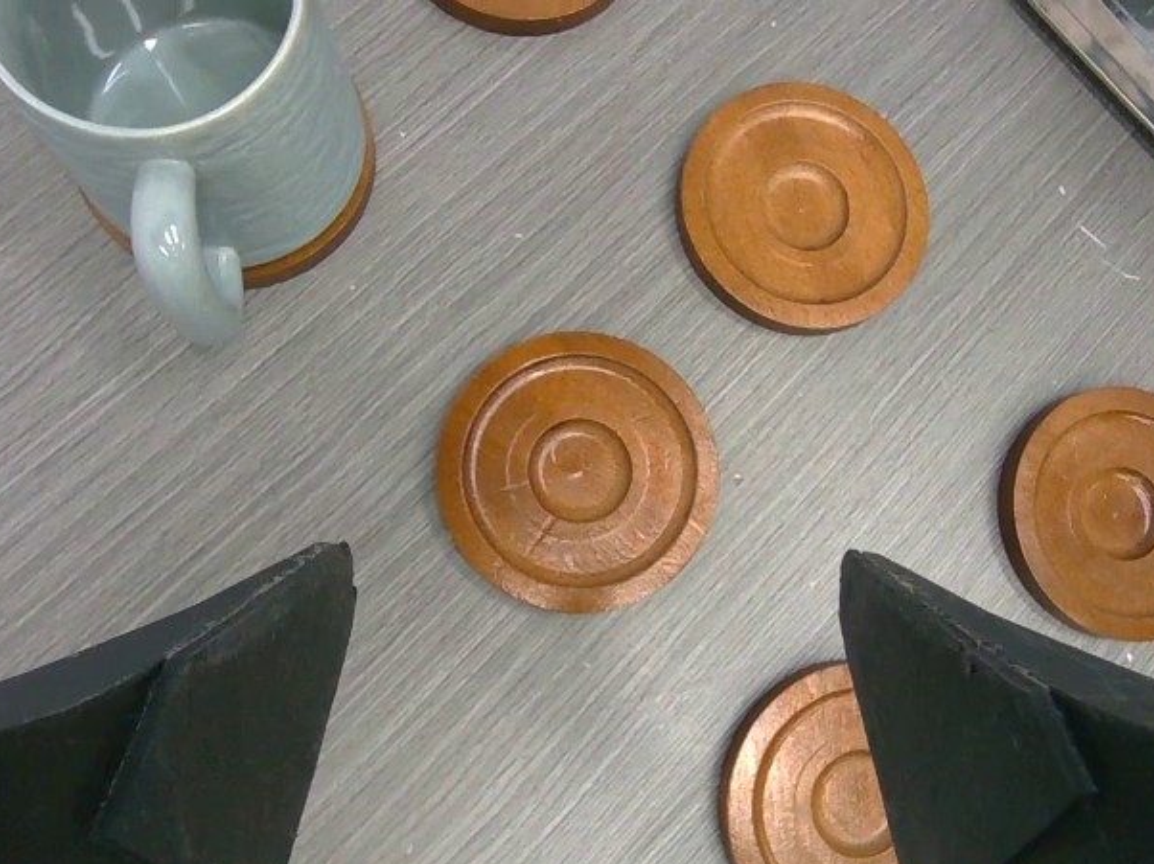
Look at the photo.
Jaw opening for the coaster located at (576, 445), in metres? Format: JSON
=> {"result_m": 0.108}
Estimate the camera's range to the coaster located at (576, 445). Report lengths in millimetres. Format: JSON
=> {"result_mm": 325}
